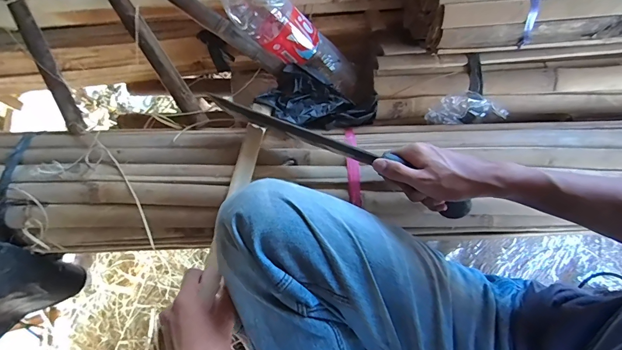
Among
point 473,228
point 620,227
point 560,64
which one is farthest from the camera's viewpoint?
point 560,64

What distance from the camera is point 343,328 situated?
41.5cm

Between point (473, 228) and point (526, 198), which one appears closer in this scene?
point (526, 198)

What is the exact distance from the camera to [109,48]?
60.5 cm

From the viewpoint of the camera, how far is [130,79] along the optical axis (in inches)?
26.28

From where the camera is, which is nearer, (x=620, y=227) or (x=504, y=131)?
(x=620, y=227)

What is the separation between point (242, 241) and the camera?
0.369 m

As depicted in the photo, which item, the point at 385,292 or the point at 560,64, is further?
the point at 560,64

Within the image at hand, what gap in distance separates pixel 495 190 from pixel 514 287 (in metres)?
0.181

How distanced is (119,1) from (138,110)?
0.838 metres

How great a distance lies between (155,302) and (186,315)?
0.660m

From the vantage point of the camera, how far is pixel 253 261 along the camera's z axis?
369mm

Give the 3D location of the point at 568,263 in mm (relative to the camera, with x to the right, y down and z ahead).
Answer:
(453, 155, 597)

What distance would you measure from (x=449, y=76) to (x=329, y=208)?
348mm

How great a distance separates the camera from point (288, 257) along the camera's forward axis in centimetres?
37.4

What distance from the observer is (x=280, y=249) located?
37.0 centimetres

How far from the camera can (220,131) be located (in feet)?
1.784

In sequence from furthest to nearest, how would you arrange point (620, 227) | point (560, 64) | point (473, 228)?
point (560, 64), point (473, 228), point (620, 227)

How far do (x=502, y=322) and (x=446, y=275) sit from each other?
0.082m

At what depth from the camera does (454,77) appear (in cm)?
58.1

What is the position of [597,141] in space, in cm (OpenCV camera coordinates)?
(44.5, -5.1, 52.8)

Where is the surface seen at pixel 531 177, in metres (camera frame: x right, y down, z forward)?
(0.243, 0.003, 0.374)

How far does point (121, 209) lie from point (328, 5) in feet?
1.595
